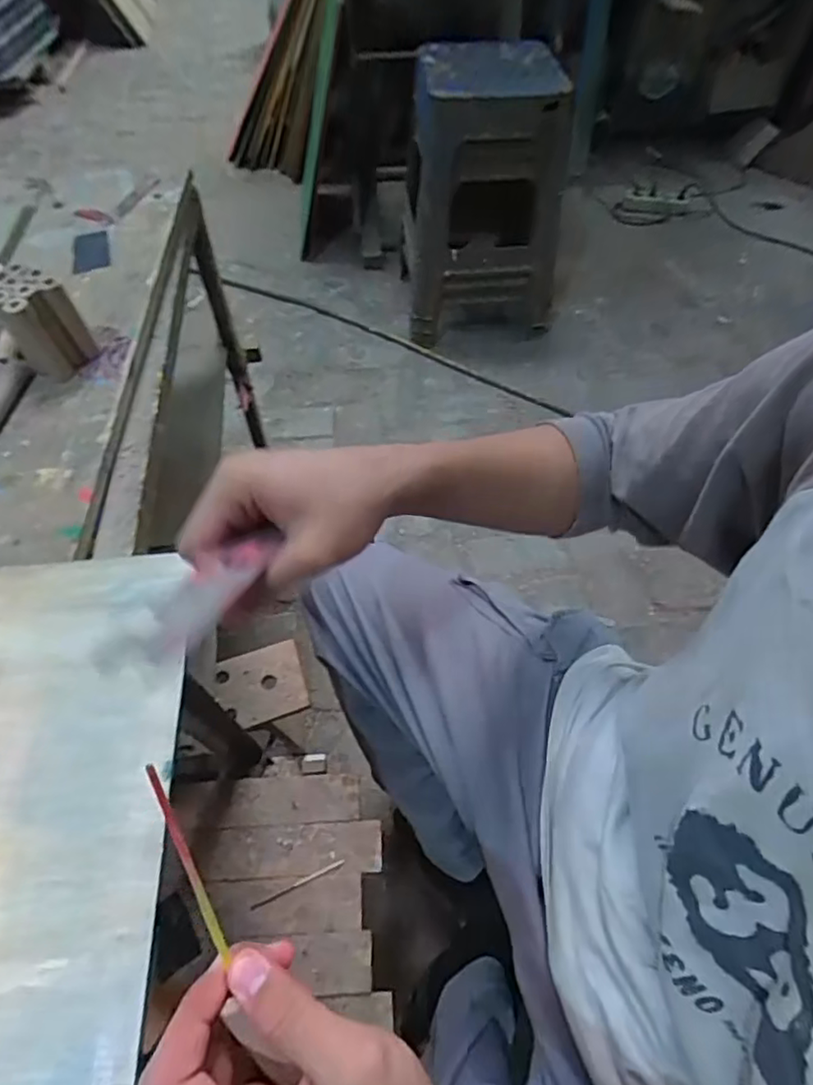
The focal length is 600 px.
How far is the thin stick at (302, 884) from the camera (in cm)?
62.1
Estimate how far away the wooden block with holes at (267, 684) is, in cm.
71.6
